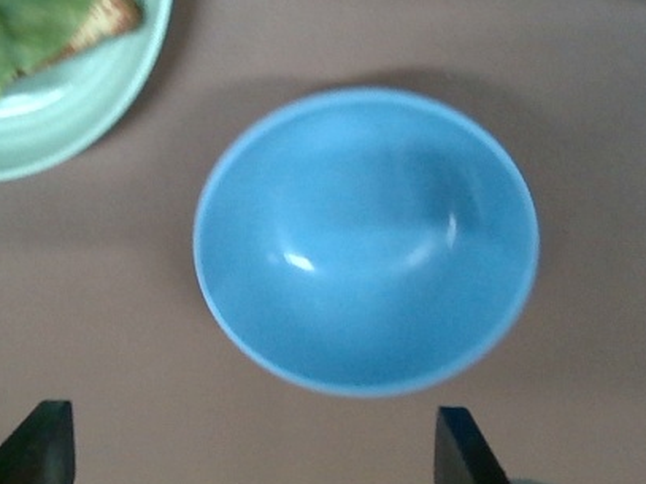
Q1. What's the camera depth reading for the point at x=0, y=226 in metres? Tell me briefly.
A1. Looks like 0.301 meters.

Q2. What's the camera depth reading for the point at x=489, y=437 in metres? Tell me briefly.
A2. Looks like 0.360 meters.

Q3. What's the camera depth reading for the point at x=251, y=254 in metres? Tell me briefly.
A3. Looks like 0.278 meters.

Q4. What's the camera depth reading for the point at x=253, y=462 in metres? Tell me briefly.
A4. Looks like 0.371 meters.

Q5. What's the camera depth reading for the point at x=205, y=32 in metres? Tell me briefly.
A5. Looks like 0.258 meters.

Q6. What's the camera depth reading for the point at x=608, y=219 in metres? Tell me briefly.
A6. Looks like 0.298 meters.

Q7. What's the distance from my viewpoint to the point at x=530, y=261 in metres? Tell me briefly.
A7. I'd say 0.245 meters.

